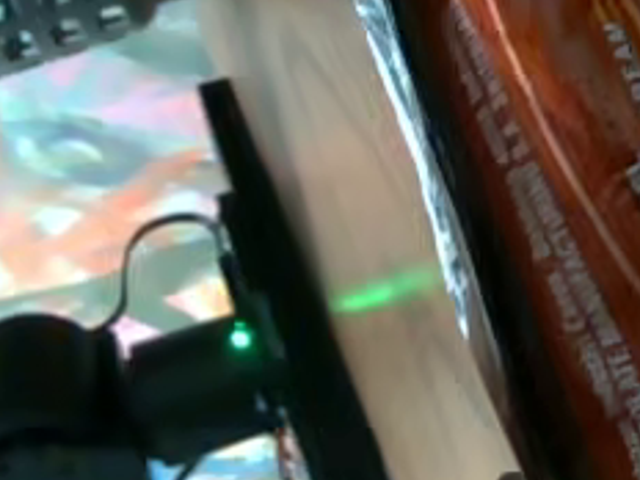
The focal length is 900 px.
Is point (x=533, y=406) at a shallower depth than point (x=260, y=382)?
yes

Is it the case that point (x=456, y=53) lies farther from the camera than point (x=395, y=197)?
no

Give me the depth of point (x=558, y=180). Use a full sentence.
The estimated depth of point (x=558, y=180) from the camera is 7.5 centimeters.

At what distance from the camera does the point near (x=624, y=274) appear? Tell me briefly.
The point near (x=624, y=274) sits 7.2 centimeters from the camera.

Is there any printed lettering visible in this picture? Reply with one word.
Yes

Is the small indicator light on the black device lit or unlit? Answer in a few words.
Lit, glowing green

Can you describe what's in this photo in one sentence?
A blurry close-up shows a black device with a small green light and a cable beside a pale wood-like surface crossed by a green streak, with a shiny reddish-brown printed item on the right and a colourful iridescent surface on the left.

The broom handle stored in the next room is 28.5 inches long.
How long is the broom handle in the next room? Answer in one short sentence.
The broom handle is 28.5 inches long.

